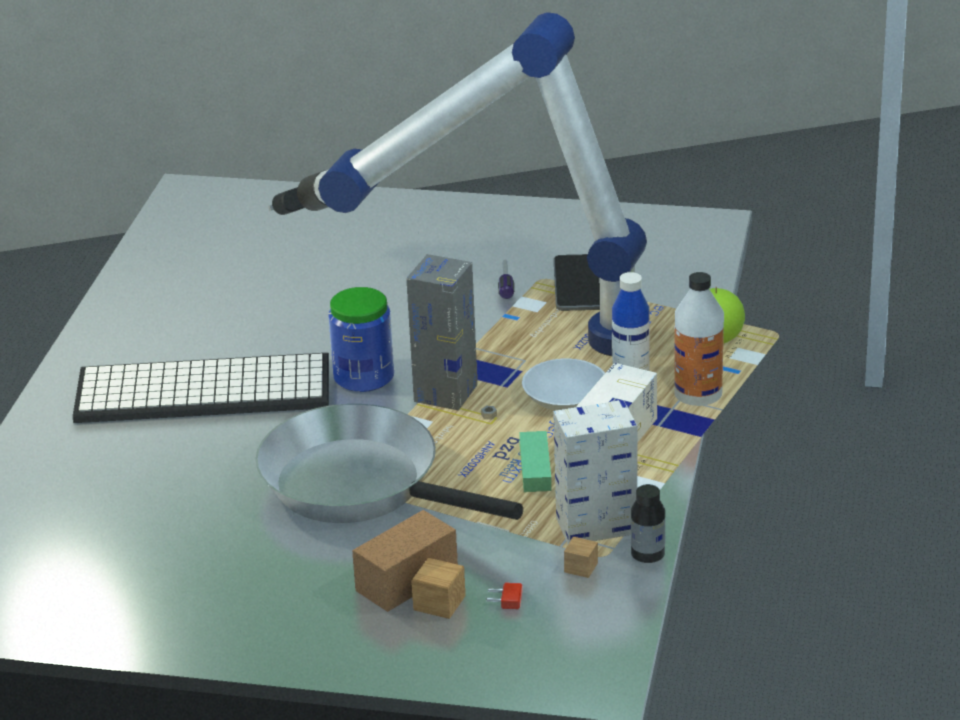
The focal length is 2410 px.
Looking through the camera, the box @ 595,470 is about 9.9 ft away.
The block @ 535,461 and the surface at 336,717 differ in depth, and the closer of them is the surface at 336,717.
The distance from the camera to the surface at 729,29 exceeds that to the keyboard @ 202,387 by 7.7 ft.
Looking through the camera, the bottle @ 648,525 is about 9.9 ft away.
